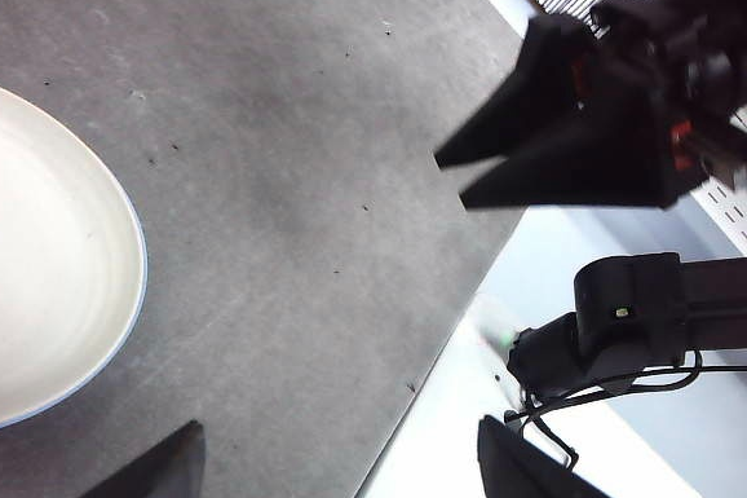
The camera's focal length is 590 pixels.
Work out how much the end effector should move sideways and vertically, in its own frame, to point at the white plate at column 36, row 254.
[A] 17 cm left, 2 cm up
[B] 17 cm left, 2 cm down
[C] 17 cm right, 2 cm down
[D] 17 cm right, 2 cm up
[B] 17 cm left, 2 cm down
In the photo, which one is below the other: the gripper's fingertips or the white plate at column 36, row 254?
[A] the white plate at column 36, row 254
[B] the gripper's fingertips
[B] the gripper's fingertips
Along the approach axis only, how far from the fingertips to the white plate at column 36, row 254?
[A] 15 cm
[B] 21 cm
[B] 21 cm
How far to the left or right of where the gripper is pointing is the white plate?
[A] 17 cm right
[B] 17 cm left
[B] 17 cm left
